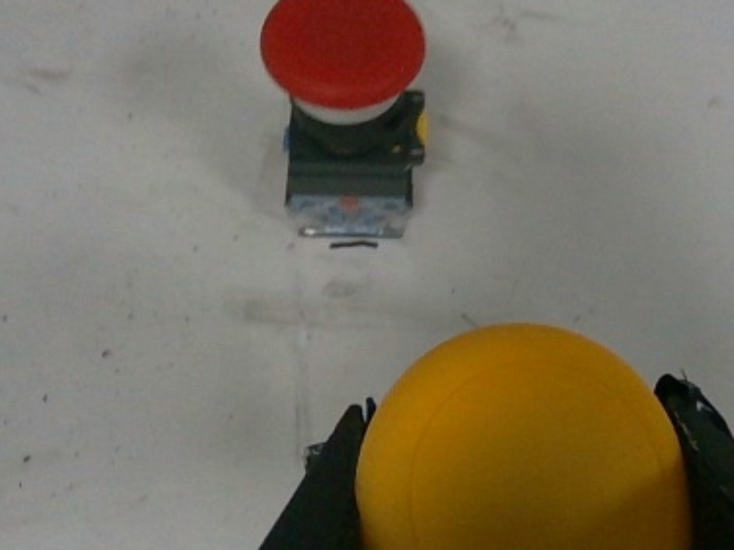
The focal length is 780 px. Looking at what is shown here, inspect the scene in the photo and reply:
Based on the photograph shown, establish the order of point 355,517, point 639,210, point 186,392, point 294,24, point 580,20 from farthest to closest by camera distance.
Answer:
point 580,20 > point 639,210 > point 186,392 > point 294,24 > point 355,517

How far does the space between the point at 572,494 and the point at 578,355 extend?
0.015 metres

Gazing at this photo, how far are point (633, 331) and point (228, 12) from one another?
17.7 cm

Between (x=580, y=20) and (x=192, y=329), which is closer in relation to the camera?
(x=192, y=329)

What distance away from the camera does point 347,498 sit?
0.266 feet

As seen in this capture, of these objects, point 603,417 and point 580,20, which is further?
point 580,20

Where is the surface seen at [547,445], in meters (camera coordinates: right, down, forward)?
(0.019, 0.018, 0.082)

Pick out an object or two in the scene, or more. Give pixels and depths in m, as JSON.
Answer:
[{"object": "yellow button", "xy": [519, 496], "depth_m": 0.080}]

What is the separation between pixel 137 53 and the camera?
10.65 inches

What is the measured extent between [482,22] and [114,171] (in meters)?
0.137

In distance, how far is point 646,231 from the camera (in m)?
0.241

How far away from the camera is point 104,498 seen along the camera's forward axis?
21.1 centimetres

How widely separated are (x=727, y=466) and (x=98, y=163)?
0.219 m

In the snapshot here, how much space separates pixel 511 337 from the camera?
3.44 inches

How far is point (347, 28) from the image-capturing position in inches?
7.08

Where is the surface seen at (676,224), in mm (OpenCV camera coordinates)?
(99, -16, 242)

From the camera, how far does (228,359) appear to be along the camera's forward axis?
0.226m

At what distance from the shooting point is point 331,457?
88 millimetres
